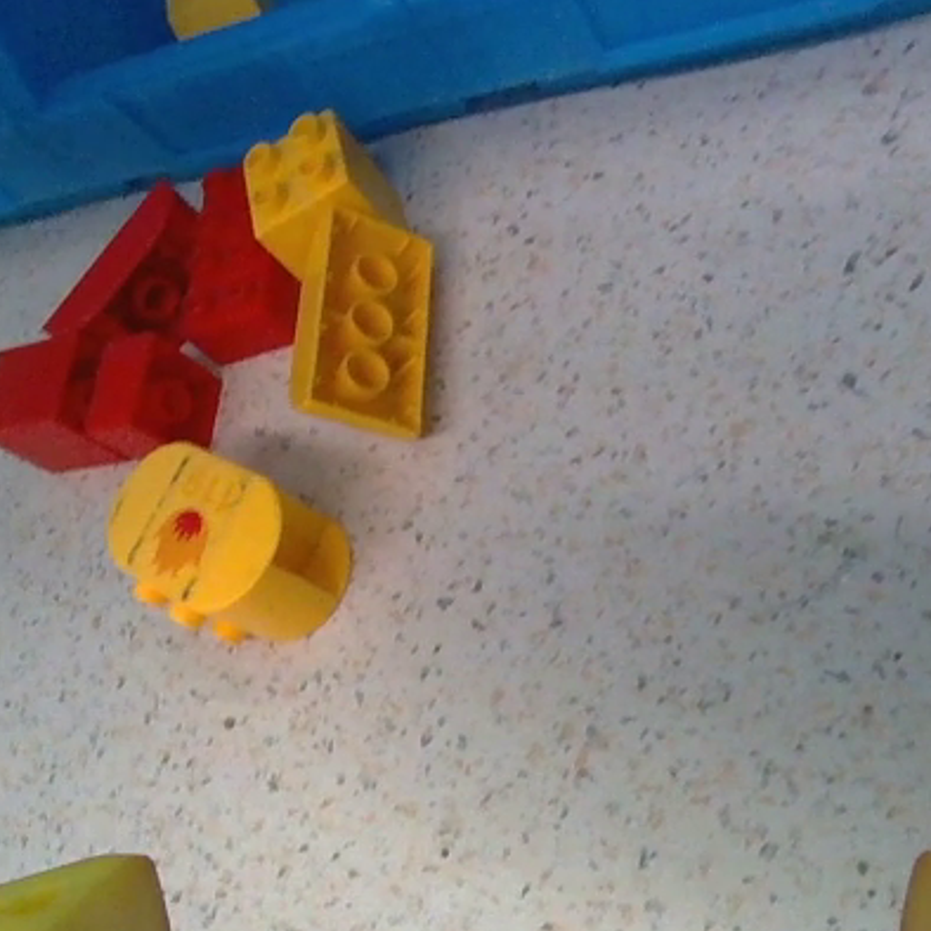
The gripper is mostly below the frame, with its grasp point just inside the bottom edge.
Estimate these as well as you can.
- What is the depth gap between the gripper fingertips and the blue tray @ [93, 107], along the approach direction only?
- 10.1 in or so.
- what's the side-to-side gap from the fingers to the blue tray
- 5.4 in to the left.
